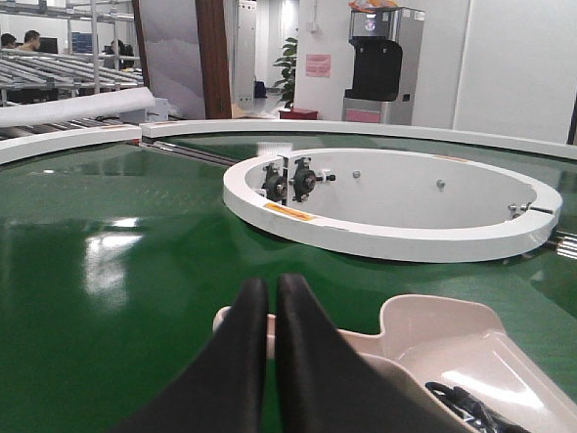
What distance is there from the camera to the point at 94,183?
36.02 inches

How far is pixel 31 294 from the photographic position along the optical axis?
1.670ft

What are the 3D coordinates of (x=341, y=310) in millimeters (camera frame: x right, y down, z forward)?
(55, 98, 518)

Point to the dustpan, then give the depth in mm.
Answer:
(440,341), 463 mm

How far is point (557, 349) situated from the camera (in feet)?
1.554

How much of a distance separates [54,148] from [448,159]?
0.934 metres

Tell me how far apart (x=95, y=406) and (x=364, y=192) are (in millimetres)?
916

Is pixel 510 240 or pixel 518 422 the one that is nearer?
pixel 518 422

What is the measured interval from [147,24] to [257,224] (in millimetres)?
1742

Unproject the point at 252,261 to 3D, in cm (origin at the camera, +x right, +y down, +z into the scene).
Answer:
(-4.6, 5.7, 62.0)

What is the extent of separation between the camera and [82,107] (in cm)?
165.6

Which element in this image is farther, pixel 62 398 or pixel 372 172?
pixel 372 172

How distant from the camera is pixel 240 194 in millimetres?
756

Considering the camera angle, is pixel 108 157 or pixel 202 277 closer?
pixel 202 277

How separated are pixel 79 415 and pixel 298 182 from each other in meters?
0.802

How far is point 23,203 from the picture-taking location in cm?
78.3

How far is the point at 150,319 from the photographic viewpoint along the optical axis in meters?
0.481

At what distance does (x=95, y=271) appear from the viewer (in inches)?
22.38
